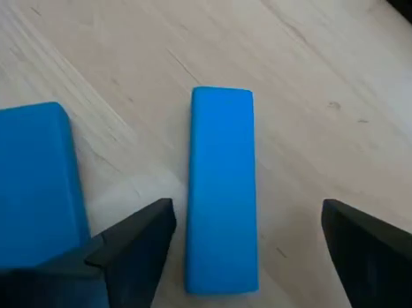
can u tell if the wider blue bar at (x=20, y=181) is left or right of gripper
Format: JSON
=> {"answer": "left"}
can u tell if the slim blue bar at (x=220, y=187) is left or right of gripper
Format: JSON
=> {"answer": "left"}
